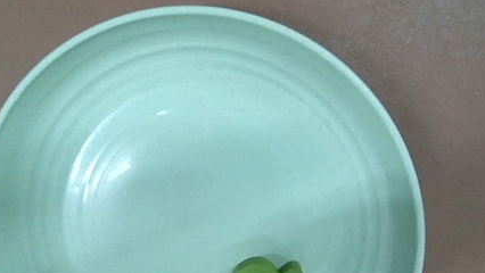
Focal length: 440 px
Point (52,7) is 0.00 meters above the work surface.
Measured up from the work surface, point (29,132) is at 0.02 meters.
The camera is 0.21 meters above the work surface.
